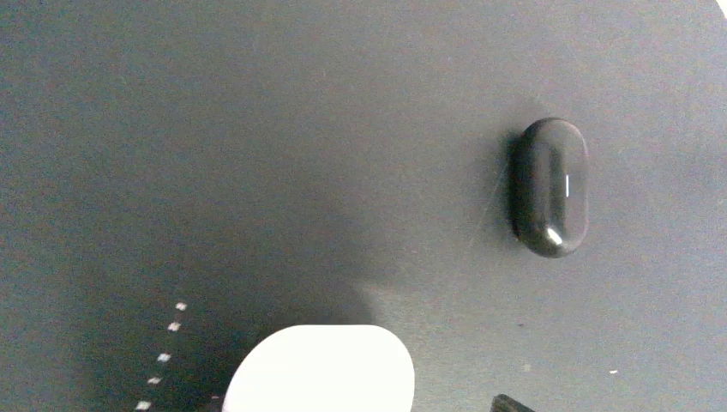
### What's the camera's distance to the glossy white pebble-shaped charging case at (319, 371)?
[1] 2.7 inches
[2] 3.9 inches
2

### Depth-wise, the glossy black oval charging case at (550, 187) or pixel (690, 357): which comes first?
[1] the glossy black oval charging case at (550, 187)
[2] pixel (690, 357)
1

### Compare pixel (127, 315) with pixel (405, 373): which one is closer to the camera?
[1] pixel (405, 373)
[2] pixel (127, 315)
2

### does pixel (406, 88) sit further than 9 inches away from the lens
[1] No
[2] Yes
1

